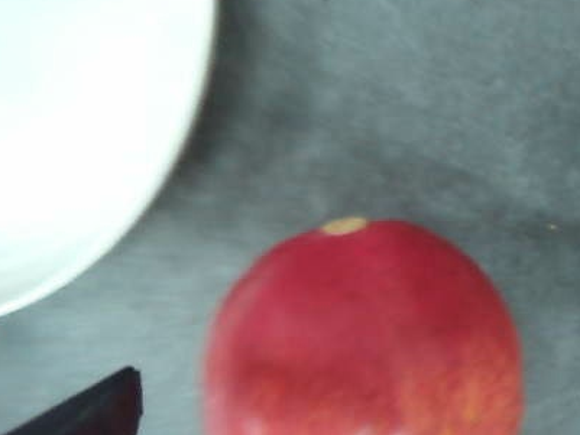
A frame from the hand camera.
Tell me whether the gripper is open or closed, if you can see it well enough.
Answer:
I can't tell, because only a dark piece that may be part of the gripper shows at the lower left edge.
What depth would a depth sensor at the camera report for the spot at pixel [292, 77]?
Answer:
20.4 centimetres.
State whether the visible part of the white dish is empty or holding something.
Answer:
The part of the white dish in view looks empty.
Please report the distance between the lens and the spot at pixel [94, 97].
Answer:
22.2 centimetres.
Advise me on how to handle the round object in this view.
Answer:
Grip it gently but securely around its sides, since it looks like a fruit that could bruise or roll away.
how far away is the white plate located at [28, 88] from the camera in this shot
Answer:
23.0 centimetres.
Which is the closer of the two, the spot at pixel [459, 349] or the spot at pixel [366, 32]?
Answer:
The spot at pixel [459, 349].
